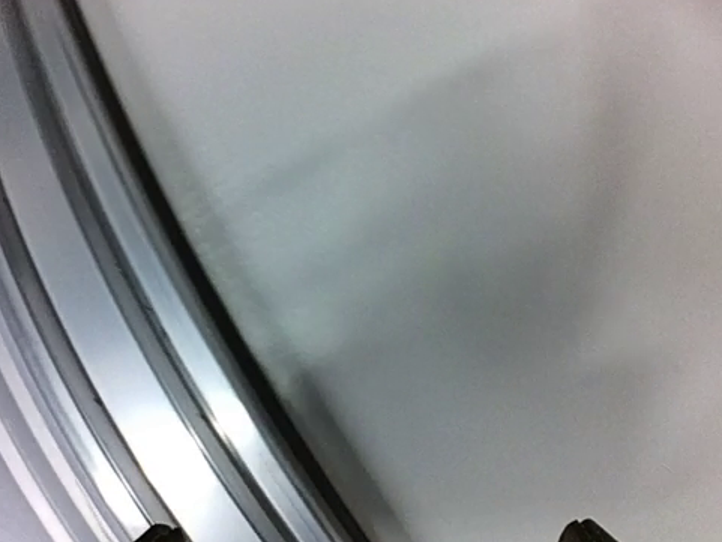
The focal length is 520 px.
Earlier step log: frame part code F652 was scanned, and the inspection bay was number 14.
Operator: Can you tell how far the surface at <599, 409> is from the camera?
Robot: 14.1 cm
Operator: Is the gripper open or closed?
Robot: The gripper looks open, with its two dark tips well apart at the bottom edge of the view.
Operator: Give me the range from the camera to the aluminium rail located at <72, 368>.
Robot: 13.6 cm
Operator: How far is the surface at <446, 316> from me, looking through this camera?
Robot: 14.3 cm
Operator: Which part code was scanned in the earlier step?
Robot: The part code scanned was F652.
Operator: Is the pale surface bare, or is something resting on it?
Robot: The pale surface looks bare, with only soft shadows on it.
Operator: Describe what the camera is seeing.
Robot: Shiny silver metal strips run diagonally down the left side, with a dark line along their edge. The rest of the view is a plain, pale grey surface with soft, blurry shadows across it. Two small black tips show at the bottom edge.
Operator: Report the depth value at the surface at <297, 391>.
Robot: 14.5 cm
